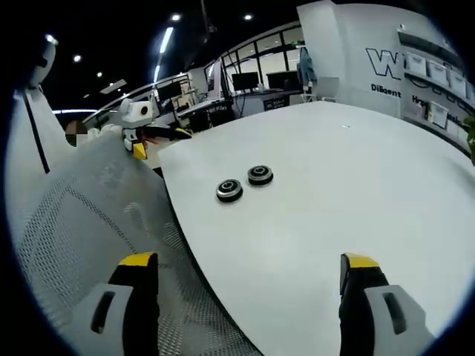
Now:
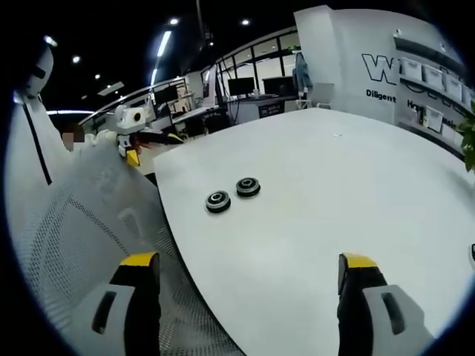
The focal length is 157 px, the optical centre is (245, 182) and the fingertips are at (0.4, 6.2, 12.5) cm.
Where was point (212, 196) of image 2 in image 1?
[223, 185]
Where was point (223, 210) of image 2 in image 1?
[235, 199]
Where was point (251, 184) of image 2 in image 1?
[263, 172]
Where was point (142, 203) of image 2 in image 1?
[148, 197]
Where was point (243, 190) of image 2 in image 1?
[256, 178]
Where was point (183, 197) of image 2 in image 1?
[191, 188]
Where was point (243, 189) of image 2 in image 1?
[256, 177]
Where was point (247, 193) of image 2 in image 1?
[260, 181]
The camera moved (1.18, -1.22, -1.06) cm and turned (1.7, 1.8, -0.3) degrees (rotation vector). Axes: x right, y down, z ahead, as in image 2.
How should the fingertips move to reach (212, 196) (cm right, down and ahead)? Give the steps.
Match in image 1: (223, 185)
Lens distortion: small
Without the rotation = (223, 185) rotated by (-1.7, -1.8, 0.3) degrees = (218, 190)
Shift in x = 218 - 212 = 6 px, too small to triangulate
Estimated depth ≈ 26.5 cm
Right of the camera ≈ -5.6 cm
Down from the camera ≈ 2.6 cm
Offset = (right, down, depth) - fingertips = (-5.6, 2.6, 26.5) - (0.4, 6.2, 12.5) = (-6.0, -3.6, 14.0) cm
Between the fingers? no
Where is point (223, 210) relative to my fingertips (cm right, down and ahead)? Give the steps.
Match in image 1: (235, 199)
Lens distortion: small
Without the rotation = (235, 199) rotated by (-1.7, -1.8, 0.3) degrees = (230, 204)
Shift in x = 230 - 223 = 7 px, too small to triangulate
Estimated depth ≈ 25.5 cm
Right of the camera ≈ -3.6 cm
Down from the camera ≈ 4.7 cm
Offset = (right, down, depth) - fingertips = (-3.6, 4.7, 25.5) - (0.4, 6.2, 12.5) = (-4.0, -1.5, 13.0) cm
Between the fingers? no
